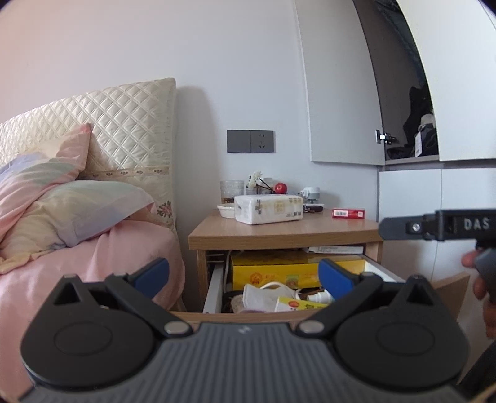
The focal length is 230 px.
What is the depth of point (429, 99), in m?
0.647
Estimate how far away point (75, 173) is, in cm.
52.0
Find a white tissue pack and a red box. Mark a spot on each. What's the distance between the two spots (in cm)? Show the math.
White tissue pack: at (252, 209), depth ≈ 46.4 cm
Red box: at (338, 213), depth ≈ 54.1 cm
Gap across the image ≈ 21.8 cm
Depth gap = 54.1 − 46.4 = 7.7 cm
Total distance = √(gap across the image² + depth gap²) = √(21.8² + 7.7²) = 23.1 cm
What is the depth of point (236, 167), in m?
0.818
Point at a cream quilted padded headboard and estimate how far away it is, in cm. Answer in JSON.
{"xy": [131, 118], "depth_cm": 63.7}
